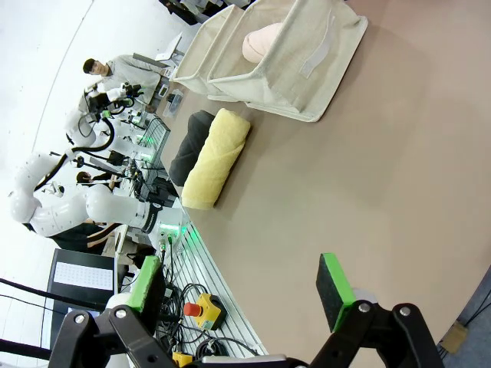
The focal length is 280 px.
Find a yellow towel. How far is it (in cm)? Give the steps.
Location: (224, 145)
Opposite edges: (194, 208), (236, 114)
Size in pixels = √((236 - 194)² + (208 - 114)²) = 103 px
Physical size ≈ 21.5 cm
Depth = focal length · physical size / size in pixels = 280 · 21.5 / 103 = 58.4 cm
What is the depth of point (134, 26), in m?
3.920
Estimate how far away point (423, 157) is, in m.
0.258
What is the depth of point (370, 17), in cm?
37.3
